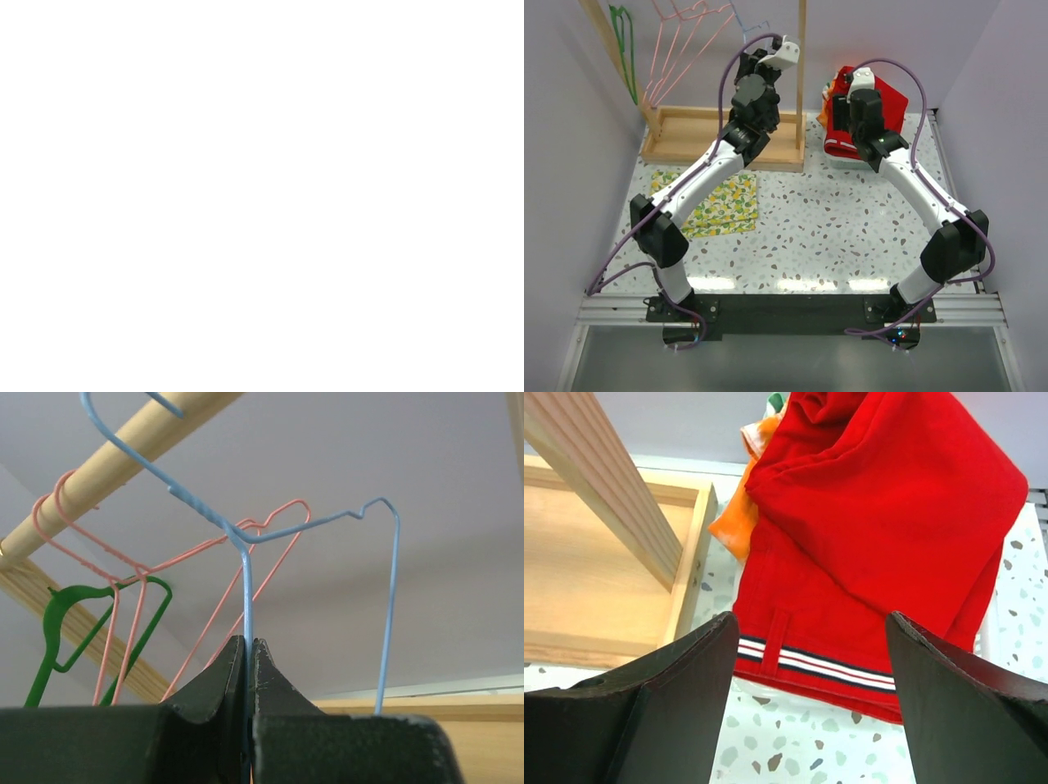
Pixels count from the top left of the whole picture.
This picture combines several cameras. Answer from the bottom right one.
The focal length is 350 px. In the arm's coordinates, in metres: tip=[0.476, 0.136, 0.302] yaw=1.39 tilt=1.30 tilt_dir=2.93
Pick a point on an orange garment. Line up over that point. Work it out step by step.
Orange garment: pixel (736, 524)
Where the gripper would land: (797, 670)
Gap right in the image ≈ -0.056 m
Gap up in the image ≈ 0.124 m
Image right, in the arm's axes = (cos(yaw), sin(yaw)) = (cos(1.39), sin(1.39)) = (0.180, 0.984)
Image up, in the arm's axes = (-sin(yaw), cos(yaw)) = (-0.984, 0.180)
Move = gap right × image right + gap up × image up = -0.056 × (0.180, 0.984) + 0.124 × (-0.984, 0.180) = (-0.132, -0.033) m
New position = tip + move = (0.476, 0.136) + (-0.132, -0.033) = (0.344, 0.103) m
Length of the move = √((-0.132)² + (-0.033)²) = 0.136 m
Lined up before moving (within 0.02 m)? 0.136 ≥ 0.02, so no
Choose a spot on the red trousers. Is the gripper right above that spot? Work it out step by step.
Red trousers: pixel (877, 510)
Where the gripper would land: (797, 670)
Gap right in the image ≈ 0.070 m
Gap up in the image ≈ 0.140 m
Image right, in the arm's axes = (cos(yaw), sin(yaw)) = (cos(1.39), sin(1.39)) = (0.180, 0.984)
Image up, in the arm's axes = (-sin(yaw), cos(yaw)) = (-0.984, 0.180)
Move = gap right × image right + gap up × image up = 0.070 × (0.180, 0.984) + 0.140 × (-0.984, 0.180) = (-0.125, 0.094) m
New position = tip + move = (0.476, 0.136) + (-0.125, 0.094) = (0.351, 0.230) m
Length of the move = √((-0.125)² + 0.094²) = 0.156 m
Lined up (within 0.02 m)? 0.156 ≥ 0.02, so no
